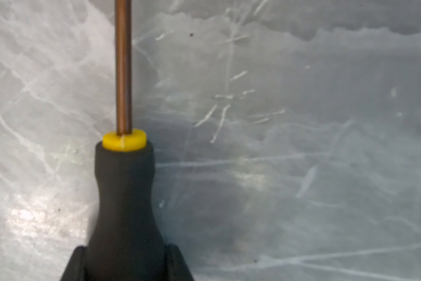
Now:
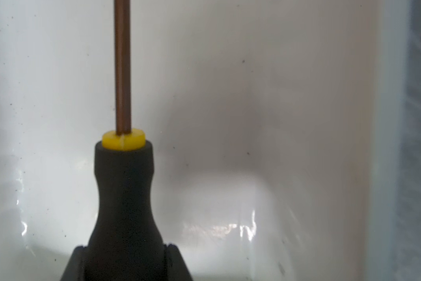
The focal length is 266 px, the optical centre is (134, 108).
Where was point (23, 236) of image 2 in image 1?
out of view
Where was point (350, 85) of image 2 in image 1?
out of view
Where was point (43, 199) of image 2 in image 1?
out of view
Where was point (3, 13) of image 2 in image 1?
out of view
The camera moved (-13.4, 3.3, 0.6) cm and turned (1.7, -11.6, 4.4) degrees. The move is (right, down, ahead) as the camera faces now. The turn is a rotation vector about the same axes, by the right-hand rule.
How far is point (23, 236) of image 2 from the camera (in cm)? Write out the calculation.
In image 1: out of view, so can't triangulate
Depth ≈ 16.1 cm
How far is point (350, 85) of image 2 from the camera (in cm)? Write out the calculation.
In image 1: out of view, so can't triangulate
Depth ≈ 10.6 cm
